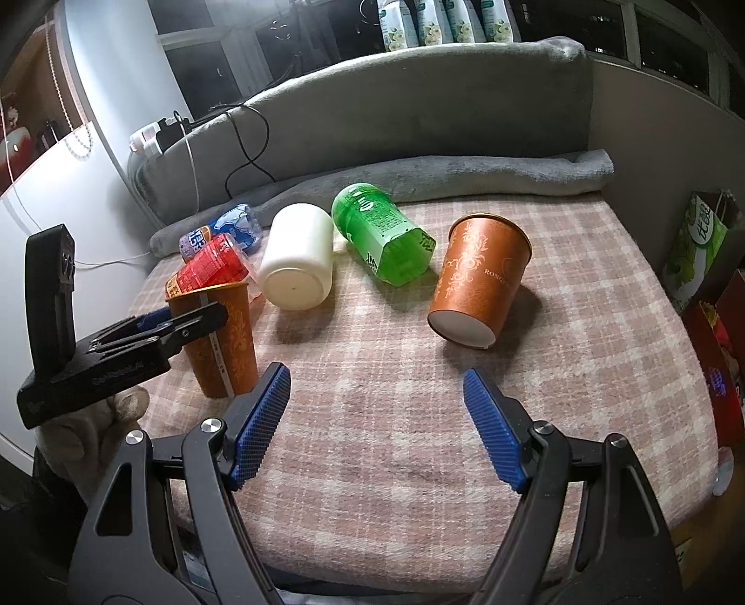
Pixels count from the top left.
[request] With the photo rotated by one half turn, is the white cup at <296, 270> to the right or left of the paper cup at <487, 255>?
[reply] right
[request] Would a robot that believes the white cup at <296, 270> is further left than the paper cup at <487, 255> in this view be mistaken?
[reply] no
